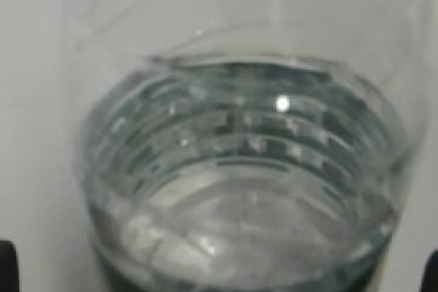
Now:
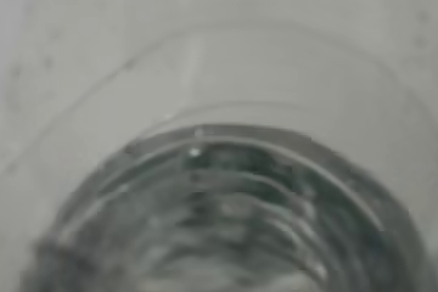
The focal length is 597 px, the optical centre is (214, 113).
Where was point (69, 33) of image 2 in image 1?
out of view
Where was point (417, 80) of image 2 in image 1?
[391, 31]
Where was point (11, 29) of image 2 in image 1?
out of view
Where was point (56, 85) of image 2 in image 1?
[64, 36]
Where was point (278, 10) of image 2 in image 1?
out of view
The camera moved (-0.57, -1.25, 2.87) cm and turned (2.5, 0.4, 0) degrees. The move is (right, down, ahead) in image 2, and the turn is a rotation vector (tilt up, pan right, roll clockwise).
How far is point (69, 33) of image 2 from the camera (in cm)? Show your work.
Match in image 1: out of view, so can't triangulate
Depth ~ 29.8 cm
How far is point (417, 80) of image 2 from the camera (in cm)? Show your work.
Match in image 1: (391, 31)
Lens distortion: small
Corrected for the turn = (391, 31) rotated by (-2.5, -0.4, 0) degrees = (386, 58)
Parallax in x = 386 - 417 = -31 px
Pixels from centre = 386 - 214 = 172 px
Depth = (focal length * move right - pixels from centre * move ahead) / parallax = (597 * (-0.57) - 172 * 2.87) / (-31) = (-340.29 - 493.64) / (-31) = -833.93 / (-31) = 26.9 cm
